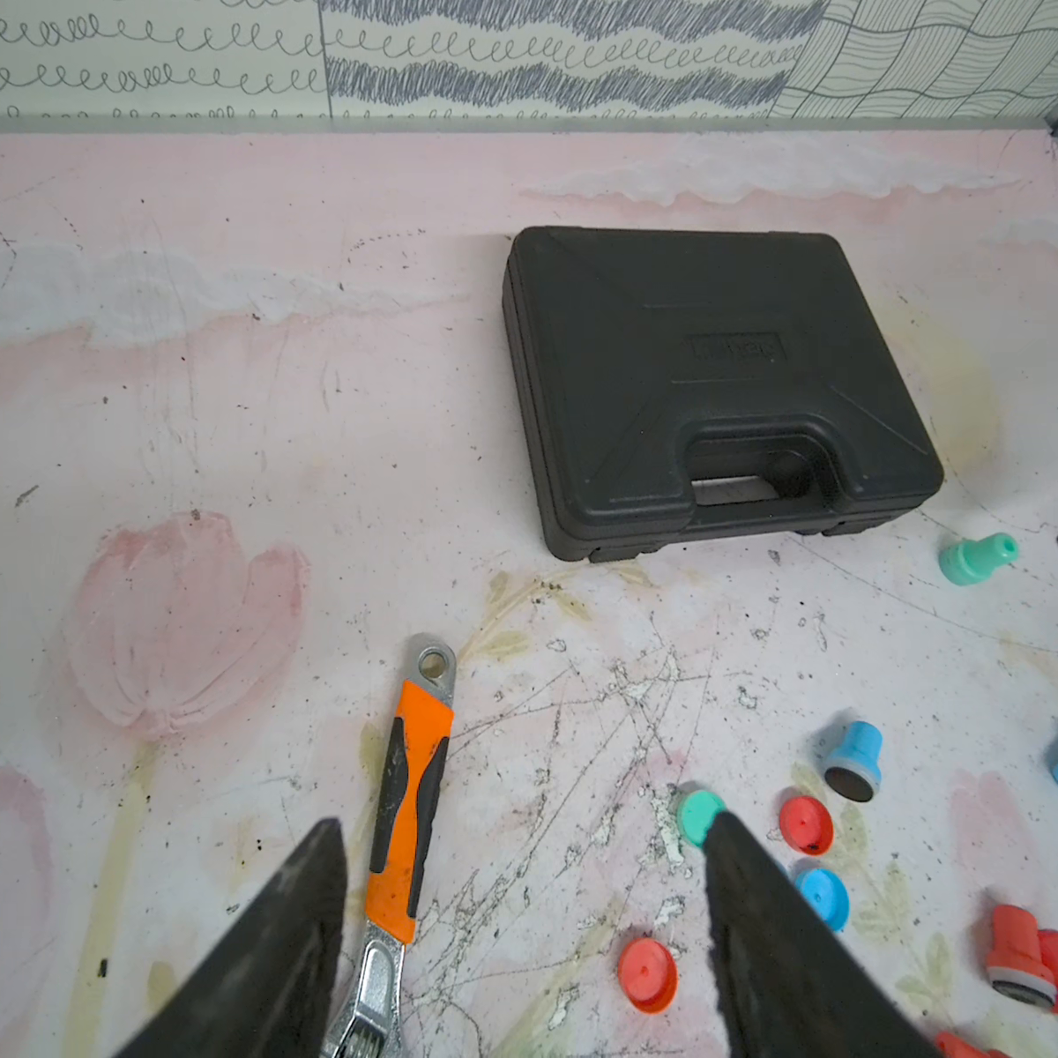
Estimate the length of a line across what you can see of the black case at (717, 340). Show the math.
True size ≈ 18.3 cm
Edge pixels: (705, 233), (739, 534)
Apparent size = √((739 - 705)² + (534 - 233)²) = 303 px
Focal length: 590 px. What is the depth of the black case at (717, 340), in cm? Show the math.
Depth = focal length × true size / apparent size = 590 × 18.3 / 303 = 35.6 cm
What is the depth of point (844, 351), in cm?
36.1
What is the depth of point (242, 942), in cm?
6.9
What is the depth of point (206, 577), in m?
0.31
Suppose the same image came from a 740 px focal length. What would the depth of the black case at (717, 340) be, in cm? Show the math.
Depth = focal length × true size / apparent size = 740 × 18.3 / 303 = 44.7 cm
